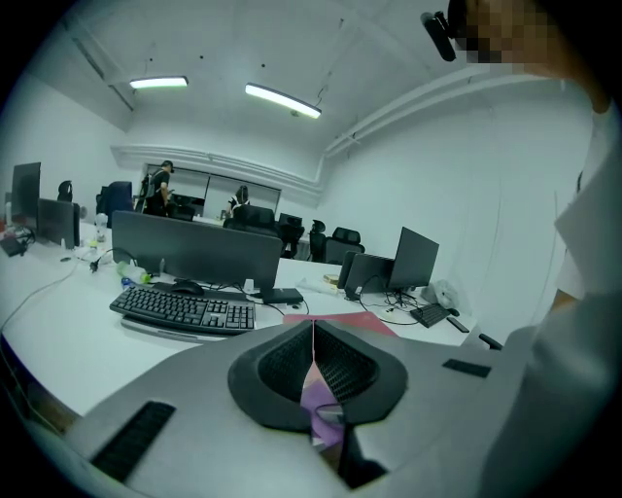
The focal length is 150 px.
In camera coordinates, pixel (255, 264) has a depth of 2.0 ft.
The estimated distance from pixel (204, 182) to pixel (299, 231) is 8.7 ft.
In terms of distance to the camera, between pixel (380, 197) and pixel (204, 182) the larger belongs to pixel (204, 182).
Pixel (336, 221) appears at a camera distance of 9.7 ft.
